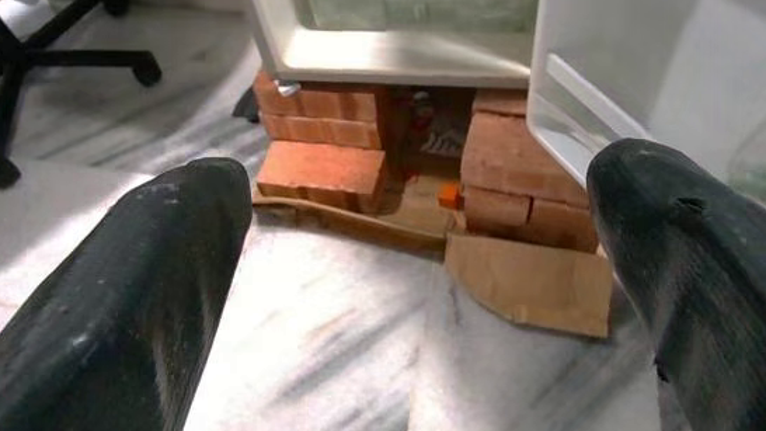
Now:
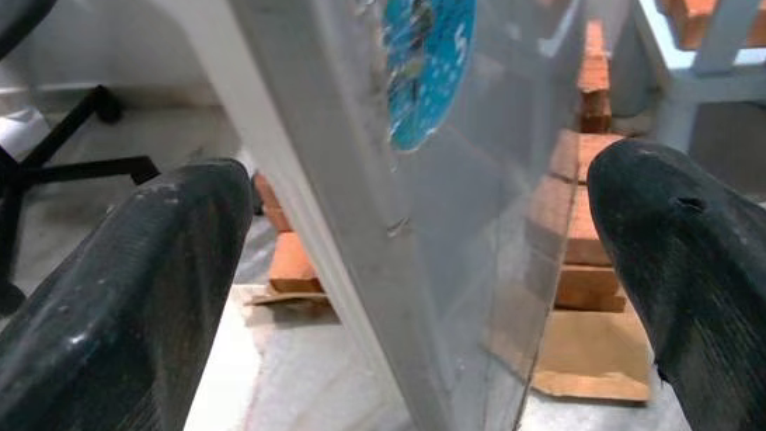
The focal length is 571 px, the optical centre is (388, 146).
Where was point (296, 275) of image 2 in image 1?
[283, 182]
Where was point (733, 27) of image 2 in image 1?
out of view
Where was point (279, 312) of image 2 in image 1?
[263, 215]
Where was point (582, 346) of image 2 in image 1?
[549, 280]
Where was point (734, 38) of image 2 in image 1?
out of view
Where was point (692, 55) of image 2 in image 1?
hidden
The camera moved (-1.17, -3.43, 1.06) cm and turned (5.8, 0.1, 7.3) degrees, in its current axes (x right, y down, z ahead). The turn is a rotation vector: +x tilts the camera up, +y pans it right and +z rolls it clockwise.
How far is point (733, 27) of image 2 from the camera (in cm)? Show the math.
Match in image 1: out of view, so can't triangulate
Depth by eye ≈ 70.5 cm
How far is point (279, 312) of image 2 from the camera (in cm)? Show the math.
Match in image 1: (263, 215)
Lens distortion: small
With the camera's turn undone = (263, 215) rotated by (-5.8, -0.1, -7.3) degrees = (273, 290)
Shift in y = 290 - 312 = -22 px
Pixels from centre = 290 - 146 = 144 px
Depth = (focal length · move down - pixels from centre · move ahead) / shift = (571 · (-3.43) - 144 · 1.06) / (-22) = (-1958.53 - 152.64) / (-22) = -2111.17 / (-22) = 96.0 cm
